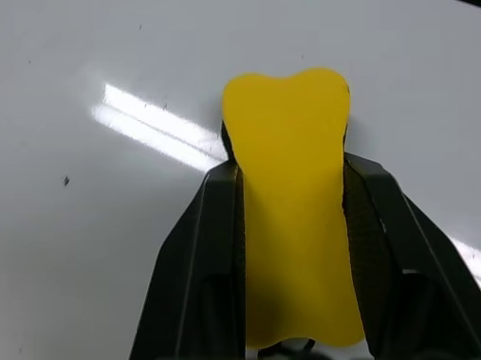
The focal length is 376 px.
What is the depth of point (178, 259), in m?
0.066
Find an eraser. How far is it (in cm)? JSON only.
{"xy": [291, 194], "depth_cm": 9.2}
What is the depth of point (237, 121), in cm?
10.0
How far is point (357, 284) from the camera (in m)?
0.081
